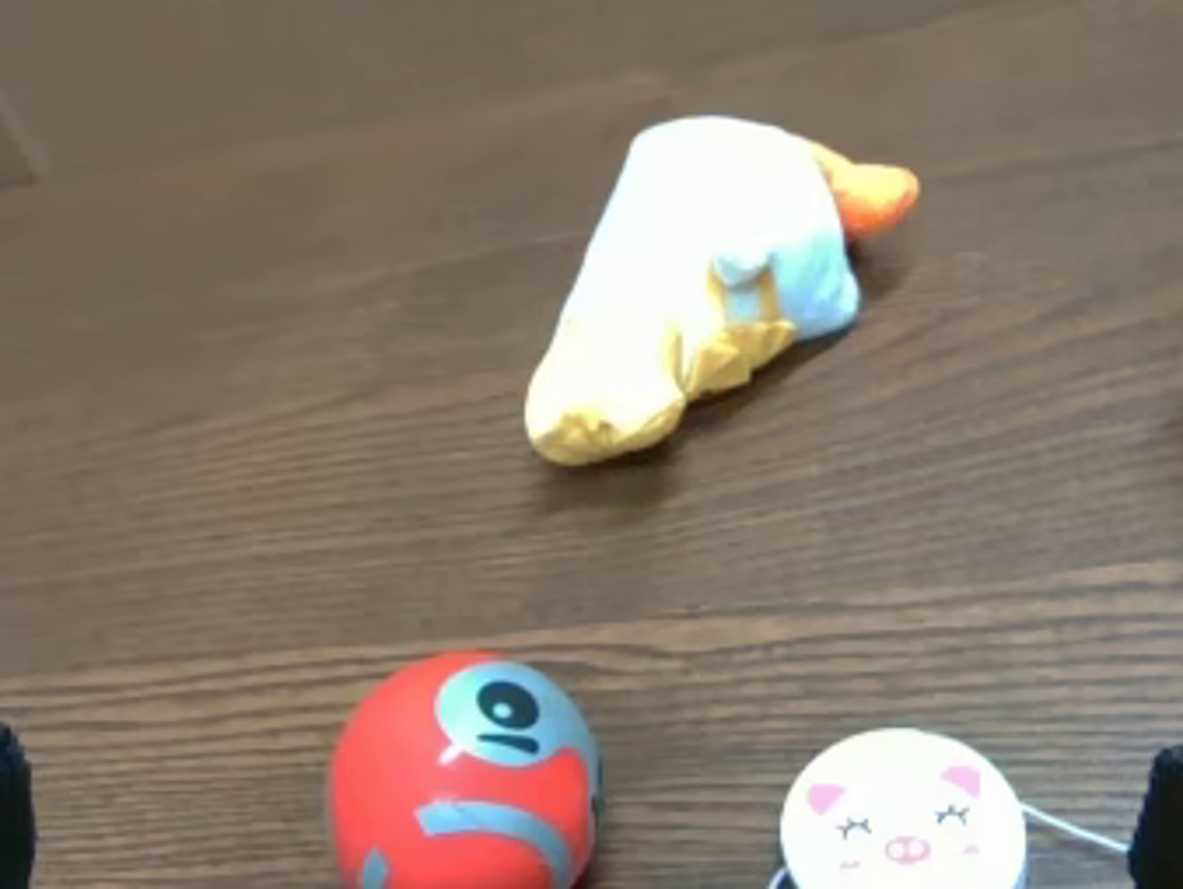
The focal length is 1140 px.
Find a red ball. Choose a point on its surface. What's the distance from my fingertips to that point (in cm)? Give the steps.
Where the fingertips would meet: at (581, 785), depth ≈ 9.5 cm
Red ball: at (467, 764), depth ≈ 22.1 cm
Forward = object depth - fingertip depth = 22.1 - 9.5 = 12.6 cm
Right of the fingertips ≈ -2.4 cm
Down from the fingertips ≈ 4.1 cm
Total distance = √(forward² + right² + down²) = √(12.6² + (-2.4)² + 4.1²) = 13.5 cm
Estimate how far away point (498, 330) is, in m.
0.438
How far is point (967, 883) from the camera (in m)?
0.224
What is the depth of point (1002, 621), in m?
0.284
